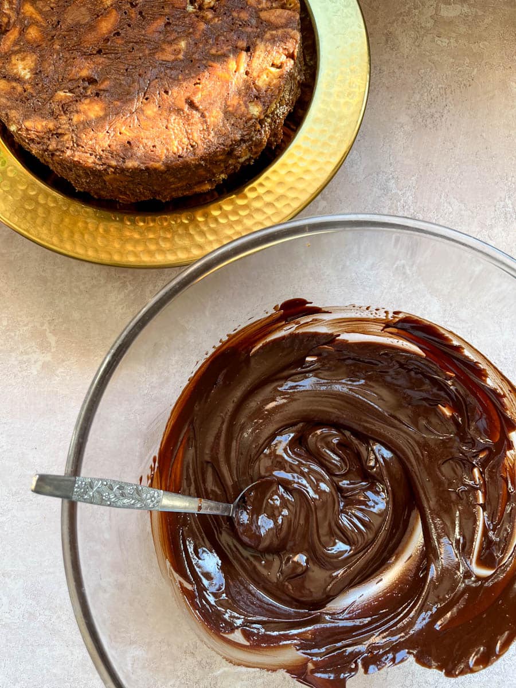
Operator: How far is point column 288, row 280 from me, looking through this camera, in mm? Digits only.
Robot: 641
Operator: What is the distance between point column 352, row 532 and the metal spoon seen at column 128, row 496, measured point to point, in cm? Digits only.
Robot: 19.0
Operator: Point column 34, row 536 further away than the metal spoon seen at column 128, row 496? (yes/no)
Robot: yes
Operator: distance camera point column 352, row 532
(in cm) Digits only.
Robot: 68.7
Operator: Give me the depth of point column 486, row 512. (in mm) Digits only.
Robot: 682
